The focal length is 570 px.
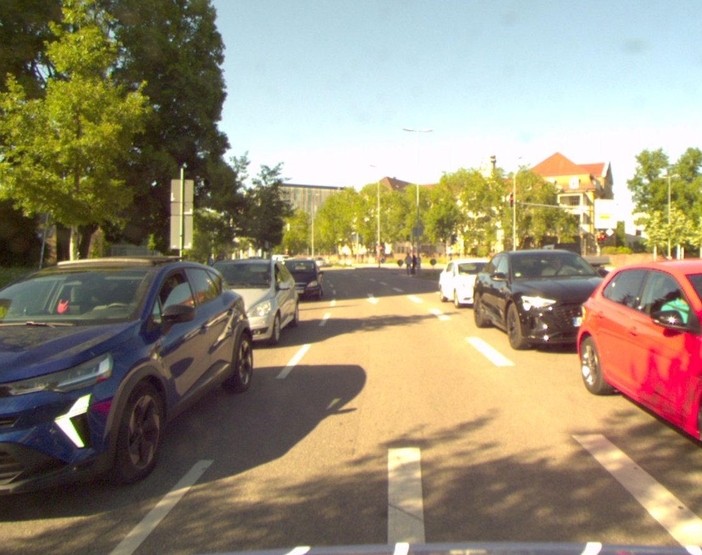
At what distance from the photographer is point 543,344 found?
8.06m

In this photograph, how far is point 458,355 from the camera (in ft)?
30.7

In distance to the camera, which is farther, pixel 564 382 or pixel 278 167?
pixel 278 167

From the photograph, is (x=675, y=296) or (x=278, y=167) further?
(x=278, y=167)

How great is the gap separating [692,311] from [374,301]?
1740 cm

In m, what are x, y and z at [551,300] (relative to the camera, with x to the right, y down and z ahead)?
(3.03, 0.35, 8.26)

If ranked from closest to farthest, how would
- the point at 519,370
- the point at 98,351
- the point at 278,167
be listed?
the point at 98,351 < the point at 519,370 < the point at 278,167

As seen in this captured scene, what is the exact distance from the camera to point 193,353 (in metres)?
5.31

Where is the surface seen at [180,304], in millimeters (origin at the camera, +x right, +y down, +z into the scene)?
(-1892, 308, 6665)

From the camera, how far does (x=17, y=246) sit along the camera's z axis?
37852 millimetres

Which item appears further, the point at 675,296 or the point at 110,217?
the point at 110,217

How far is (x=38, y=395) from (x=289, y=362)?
19.3 ft

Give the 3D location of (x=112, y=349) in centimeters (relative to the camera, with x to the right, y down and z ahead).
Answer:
(-170, 52, 430)

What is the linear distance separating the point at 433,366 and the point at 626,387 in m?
3.95

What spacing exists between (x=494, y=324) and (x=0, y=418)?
800cm

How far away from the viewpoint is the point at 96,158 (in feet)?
32.1

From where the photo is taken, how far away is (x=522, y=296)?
28.6ft

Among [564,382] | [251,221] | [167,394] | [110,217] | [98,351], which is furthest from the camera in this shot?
[251,221]

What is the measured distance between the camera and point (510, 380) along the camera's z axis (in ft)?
24.0

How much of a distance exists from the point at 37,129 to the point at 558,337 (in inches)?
345

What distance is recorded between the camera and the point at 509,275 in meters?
10.1

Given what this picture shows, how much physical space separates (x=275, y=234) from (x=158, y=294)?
99.3ft

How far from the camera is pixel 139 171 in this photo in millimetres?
28190
